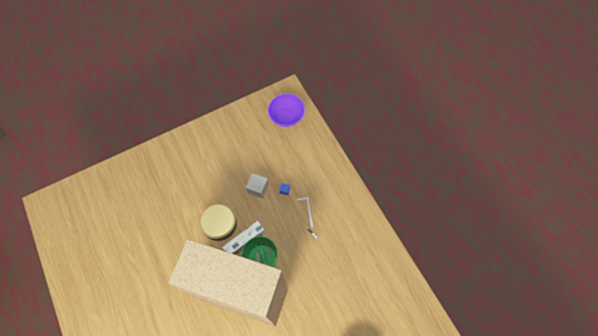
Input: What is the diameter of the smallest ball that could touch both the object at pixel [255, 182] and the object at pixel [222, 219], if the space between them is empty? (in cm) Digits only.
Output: 6.0
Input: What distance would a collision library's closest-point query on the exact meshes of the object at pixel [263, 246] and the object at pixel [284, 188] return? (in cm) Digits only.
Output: 12.9
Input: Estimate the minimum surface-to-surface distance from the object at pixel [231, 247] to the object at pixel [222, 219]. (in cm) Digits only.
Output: 1.8
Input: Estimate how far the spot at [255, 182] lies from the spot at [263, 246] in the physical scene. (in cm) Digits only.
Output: 15.6
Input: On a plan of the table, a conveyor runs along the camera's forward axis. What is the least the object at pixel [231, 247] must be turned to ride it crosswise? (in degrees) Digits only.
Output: 38
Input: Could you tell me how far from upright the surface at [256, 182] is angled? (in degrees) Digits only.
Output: 90
